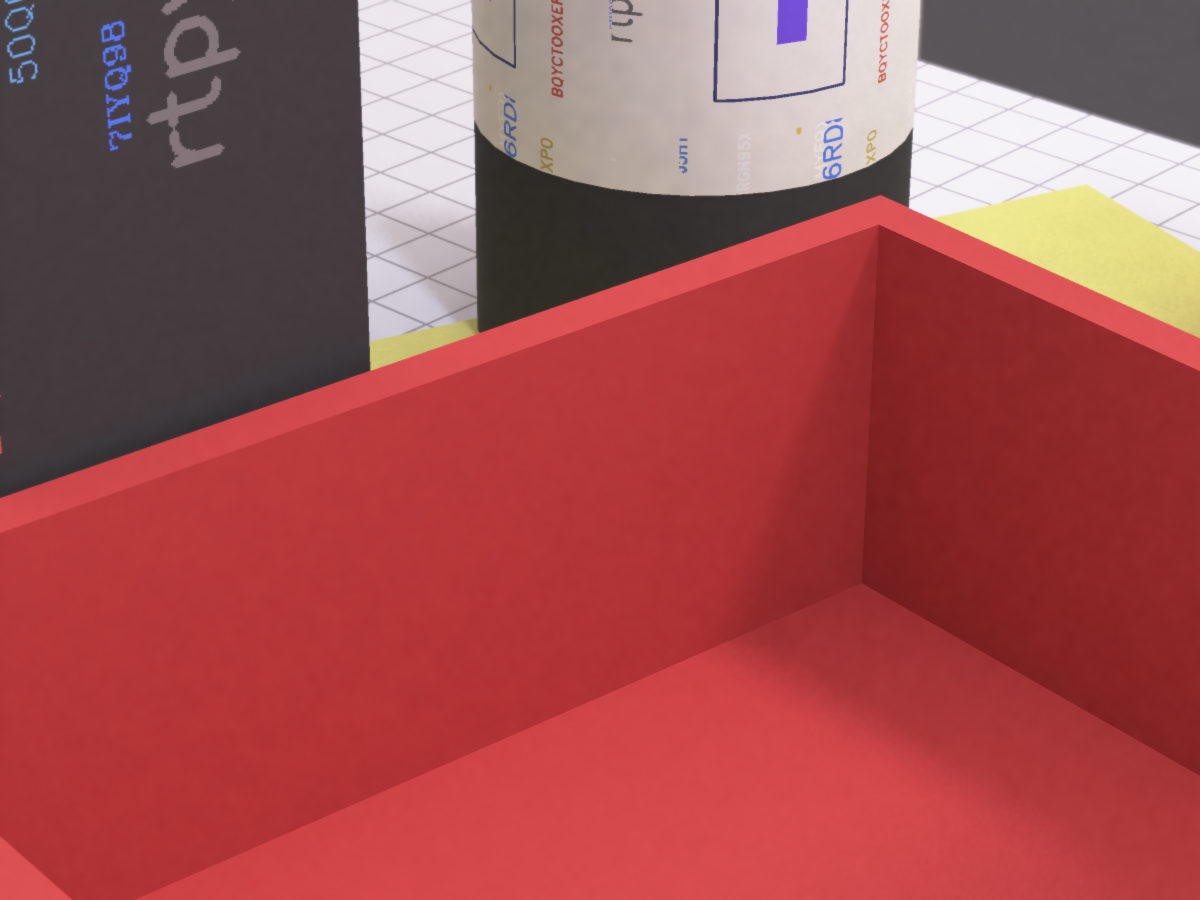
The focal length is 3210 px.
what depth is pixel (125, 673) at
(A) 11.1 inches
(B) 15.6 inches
B
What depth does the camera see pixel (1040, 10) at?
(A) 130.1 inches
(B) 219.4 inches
A
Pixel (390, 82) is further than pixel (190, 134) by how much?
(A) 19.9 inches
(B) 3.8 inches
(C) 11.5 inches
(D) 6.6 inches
C
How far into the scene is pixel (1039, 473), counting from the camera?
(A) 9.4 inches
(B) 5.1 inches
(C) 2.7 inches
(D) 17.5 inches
D
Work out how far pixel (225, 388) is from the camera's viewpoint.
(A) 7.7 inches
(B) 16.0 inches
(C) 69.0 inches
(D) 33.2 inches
B
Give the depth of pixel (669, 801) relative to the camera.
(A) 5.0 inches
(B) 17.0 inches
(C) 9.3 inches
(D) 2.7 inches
B
